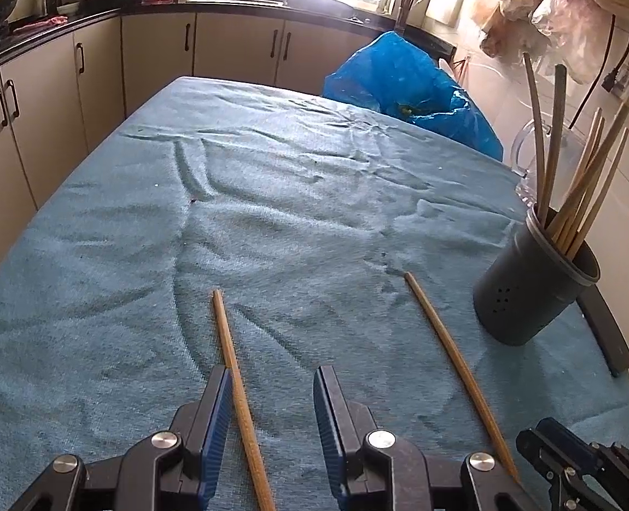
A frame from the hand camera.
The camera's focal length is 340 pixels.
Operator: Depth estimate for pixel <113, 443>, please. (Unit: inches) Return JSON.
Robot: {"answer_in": 5.2}
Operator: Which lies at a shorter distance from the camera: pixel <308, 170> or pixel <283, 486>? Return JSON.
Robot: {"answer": "pixel <283, 486>"}
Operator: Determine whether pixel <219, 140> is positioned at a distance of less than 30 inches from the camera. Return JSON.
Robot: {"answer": true}
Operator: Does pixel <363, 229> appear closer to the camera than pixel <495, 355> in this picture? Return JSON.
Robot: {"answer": false}
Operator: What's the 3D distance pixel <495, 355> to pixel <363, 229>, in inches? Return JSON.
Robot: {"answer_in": 6.3}
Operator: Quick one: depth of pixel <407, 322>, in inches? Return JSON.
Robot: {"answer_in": 9.6}
